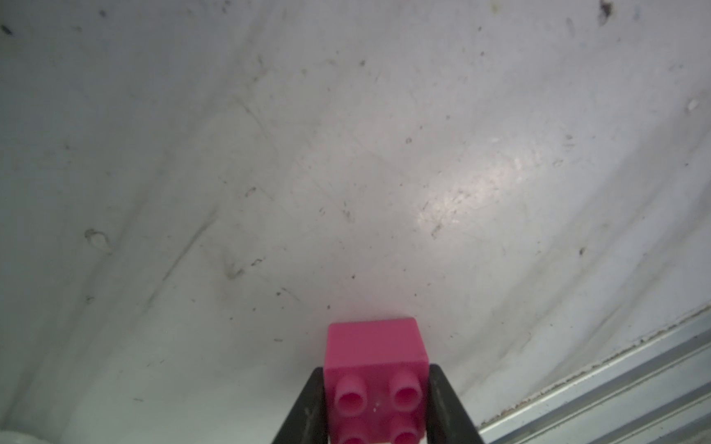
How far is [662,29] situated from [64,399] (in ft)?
0.707

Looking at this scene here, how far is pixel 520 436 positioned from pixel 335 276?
4.47 inches

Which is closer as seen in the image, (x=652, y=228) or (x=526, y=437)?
(x=652, y=228)

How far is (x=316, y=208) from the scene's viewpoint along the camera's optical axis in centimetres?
8.4

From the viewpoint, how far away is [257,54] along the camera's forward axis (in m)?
0.071

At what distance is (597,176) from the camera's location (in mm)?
84

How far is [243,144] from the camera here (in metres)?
0.077

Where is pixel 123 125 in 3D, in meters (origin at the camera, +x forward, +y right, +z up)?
(0.075, -0.060, 0.023)

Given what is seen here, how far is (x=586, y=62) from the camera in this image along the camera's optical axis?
0.241 ft

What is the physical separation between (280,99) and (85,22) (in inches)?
1.77

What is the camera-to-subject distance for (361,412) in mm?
78

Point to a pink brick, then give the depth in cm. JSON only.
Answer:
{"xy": [373, 343], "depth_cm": 8.7}

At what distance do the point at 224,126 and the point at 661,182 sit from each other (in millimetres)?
137

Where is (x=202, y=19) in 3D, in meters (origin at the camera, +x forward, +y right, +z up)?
(0.068, -0.036, 0.045)

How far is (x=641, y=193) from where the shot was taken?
0.283 feet

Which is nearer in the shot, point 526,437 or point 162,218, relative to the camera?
point 162,218

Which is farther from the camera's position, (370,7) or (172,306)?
(172,306)

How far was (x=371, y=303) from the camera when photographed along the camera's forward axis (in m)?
0.095
